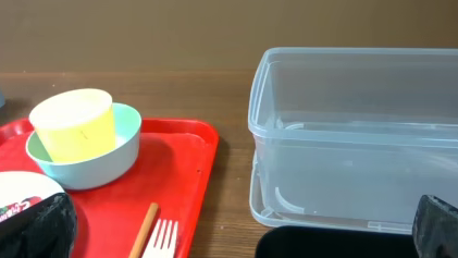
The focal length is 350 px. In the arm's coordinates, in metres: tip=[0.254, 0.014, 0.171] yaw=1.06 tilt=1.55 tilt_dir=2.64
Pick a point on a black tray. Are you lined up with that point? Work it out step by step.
Black tray: at (299, 252)
Where the gripper would land if it went straight down: below the picture
Offset right in the picture ≈ 0.034 m
Offset up in the picture ≈ 0.115 m
Picture right, in the arm's axes = (cos(yaw), sin(yaw)) = (cos(1.06), sin(1.06)) = (0.489, 0.872)
Picture up, in the arm's axes = (-sin(yaw), cos(yaw)) = (-0.872, 0.489)
Move = offset right * picture right + offset up * picture up = 0.034 * (0.489, 0.872) + 0.115 * (-0.872, 0.489) = (-0.084, 0.086) m
Target = tip + move = (0.254, 0.014) + (-0.084, 0.086) = (0.170, 0.100) m
Length of the move = sqrt((-0.084)^2 + 0.086^2) = 0.120 m
Lined up (within 0.02 m)? 0.120 >= 0.02, so no
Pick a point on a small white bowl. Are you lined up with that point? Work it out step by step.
Small white bowl: at (87, 174)
Where the gripper would land if it went straight down: below the picture
Offset right in the picture ≈ -0.164 m
Offset up in the picture ≈ 0.200 m
Picture right, in the arm's axes = (cos(yaw), sin(yaw)) = (cos(1.06), sin(1.06)) = (0.489, 0.872)
Picture up, in the arm's axes = (-sin(yaw), cos(yaw)) = (-0.872, 0.489)
Move = offset right * picture right + offset up * picture up = -0.164 * (0.489, 0.872) + 0.200 * (-0.872, 0.489) = (-0.255, -0.045) m
Target = tip + move = (0.254, 0.014) + (-0.255, -0.045) = (-0.001, -0.031) m
Length of the move = sqrt((-0.255)^2 + (-0.045)^2) = 0.259 m
Lined up (within 0.02 m)? 0.259 >= 0.02, so no
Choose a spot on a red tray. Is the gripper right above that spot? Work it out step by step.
Red tray: at (166, 179)
Where the gripper would land if it went straight down: below the picture
Offset right in the picture ≈ -0.094 m
Offset up in the picture ≈ 0.226 m
Picture right, in the arm's axes = (cos(yaw), sin(yaw)) = (cos(1.06), sin(1.06)) = (0.489, 0.872)
Picture up, in the arm's axes = (-sin(yaw), cos(yaw)) = (-0.872, 0.489)
Move = offset right * picture right + offset up * picture up = -0.094 * (0.489, 0.872) + 0.226 * (-0.872, 0.489) = (-0.243, 0.029) m
Target = tip + move = (0.254, 0.014) + (-0.243, 0.029) = (0.011, 0.043) m
Length of the move = sqrt((-0.243)^2 + 0.029^2) = 0.245 m
Lined up (within 0.02 m)? 0.245 >= 0.02, so no
